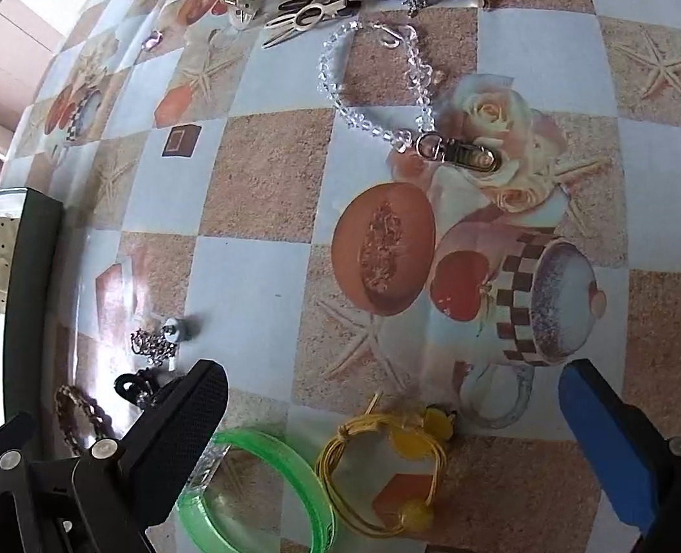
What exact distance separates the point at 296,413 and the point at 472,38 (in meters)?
0.189

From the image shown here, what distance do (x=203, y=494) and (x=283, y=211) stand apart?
0.469 ft

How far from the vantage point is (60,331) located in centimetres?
22.3

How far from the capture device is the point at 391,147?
161 mm

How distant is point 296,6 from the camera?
19.5 centimetres

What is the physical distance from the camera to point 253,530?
0.154 m

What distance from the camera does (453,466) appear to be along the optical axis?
0.132 metres

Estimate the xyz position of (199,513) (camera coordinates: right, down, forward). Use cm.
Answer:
(-7.4, 11.7, 16.2)

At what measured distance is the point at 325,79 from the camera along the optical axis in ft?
0.588

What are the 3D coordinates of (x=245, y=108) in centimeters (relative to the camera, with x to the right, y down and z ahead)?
(-5.3, -8.8, 19.3)

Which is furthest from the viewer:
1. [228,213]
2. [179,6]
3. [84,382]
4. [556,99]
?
[179,6]

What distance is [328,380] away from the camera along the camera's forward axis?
0.504ft

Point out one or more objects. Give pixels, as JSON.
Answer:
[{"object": "yellow cord bracelet", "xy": [386, 462]}, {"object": "clear bead chain", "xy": [386, 84]}, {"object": "green bangle", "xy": [254, 504]}]

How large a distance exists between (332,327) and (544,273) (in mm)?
84

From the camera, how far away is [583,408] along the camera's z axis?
83 mm

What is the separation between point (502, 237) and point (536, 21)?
0.380ft

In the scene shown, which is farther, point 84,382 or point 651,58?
point 84,382

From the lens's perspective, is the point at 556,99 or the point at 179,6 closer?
the point at 556,99
